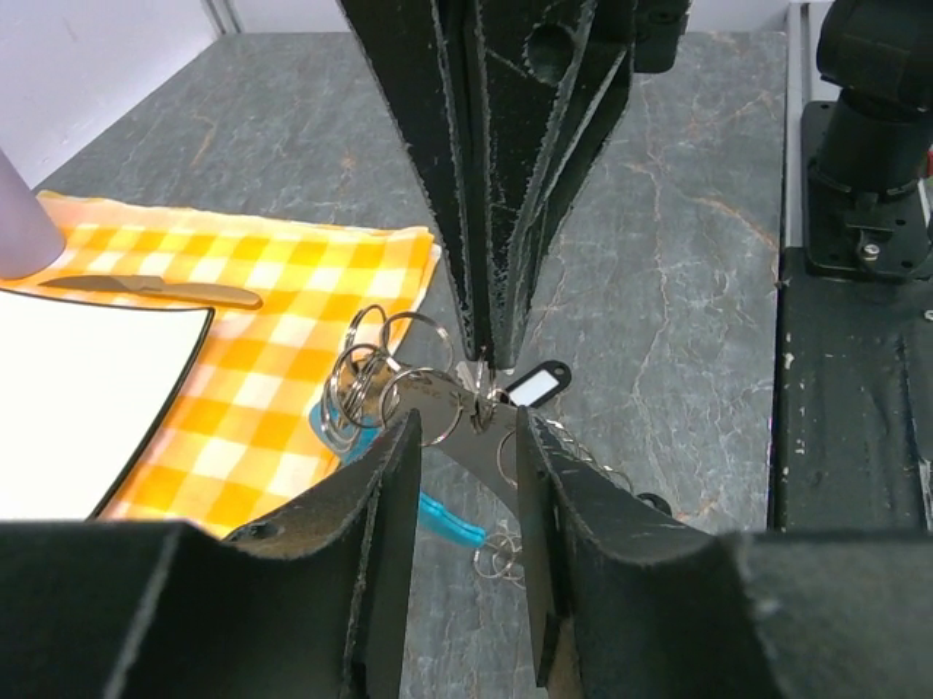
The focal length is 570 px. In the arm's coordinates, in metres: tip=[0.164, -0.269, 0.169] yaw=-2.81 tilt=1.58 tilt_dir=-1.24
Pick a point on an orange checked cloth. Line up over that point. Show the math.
Orange checked cloth: pixel (235, 450)
Going straight down, the gripper lands at: (471, 430)
Gap right in the image ≈ -0.168 m
Gap up in the image ≈ 0.091 m (measured parallel to the ground, though from here the point appears below the landing spot)
Image right, in the arm's axes = (cos(yaw), sin(yaw)) = (cos(-2.81), sin(-2.81)) = (-0.946, -0.326)
Image up, in the arm's axes = (-sin(yaw), cos(yaw)) = (0.326, -0.946)
Move = gap right × image right + gap up × image up = -0.168 × (-0.946, -0.326) + 0.091 × (0.326, -0.946) = (0.189, -0.031) m
Target = tip + move = (0.164, -0.269) + (0.189, -0.031) = (0.353, -0.300) m
Length of the move = √(0.189² + (-0.031)²) = 0.192 m
Lined up before the move (within 0.02 m)? 0.192 ≥ 0.02, so no
